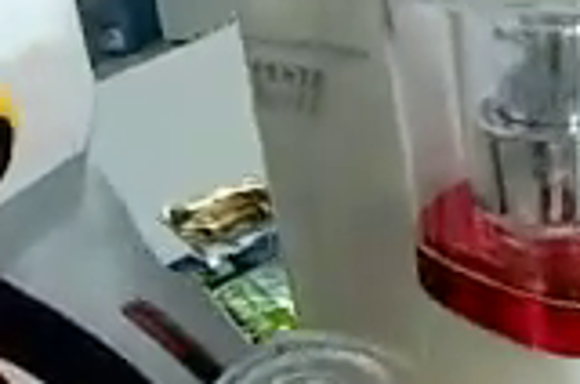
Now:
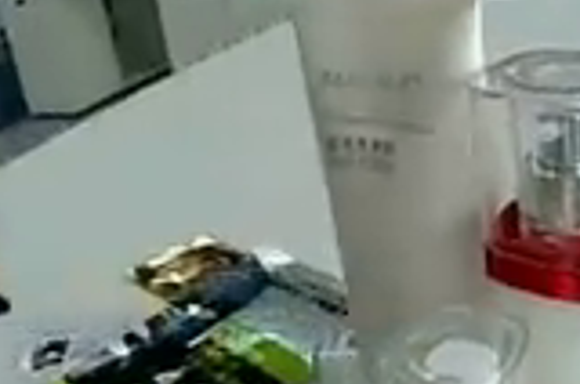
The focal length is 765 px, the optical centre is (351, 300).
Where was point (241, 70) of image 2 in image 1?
hidden
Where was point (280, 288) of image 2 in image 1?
hidden
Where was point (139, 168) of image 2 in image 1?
[215, 100]
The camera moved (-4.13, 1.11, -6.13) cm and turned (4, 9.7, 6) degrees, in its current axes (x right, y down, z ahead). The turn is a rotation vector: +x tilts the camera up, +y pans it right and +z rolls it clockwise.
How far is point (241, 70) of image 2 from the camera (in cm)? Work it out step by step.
In image 1: hidden, so can't triangulate
Depth ~ 90.4 cm
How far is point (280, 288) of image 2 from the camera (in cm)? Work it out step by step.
In image 1: hidden, so can't triangulate
Depth ~ 42.2 cm
